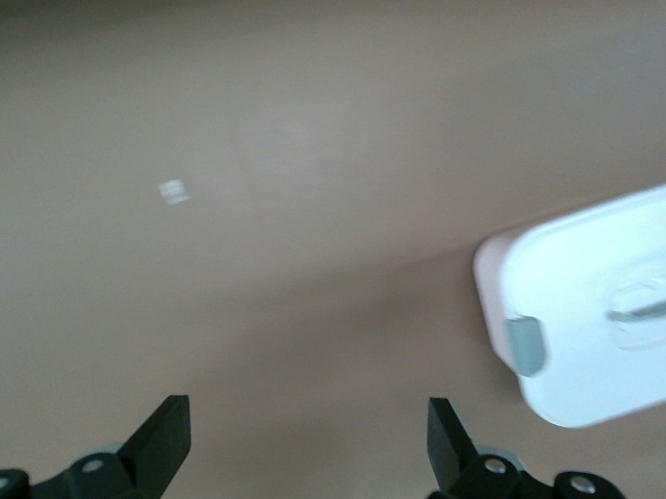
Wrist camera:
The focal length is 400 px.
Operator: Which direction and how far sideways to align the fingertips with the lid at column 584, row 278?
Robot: 29.2 cm right.
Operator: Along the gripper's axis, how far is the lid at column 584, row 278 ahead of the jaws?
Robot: 29.3 cm.
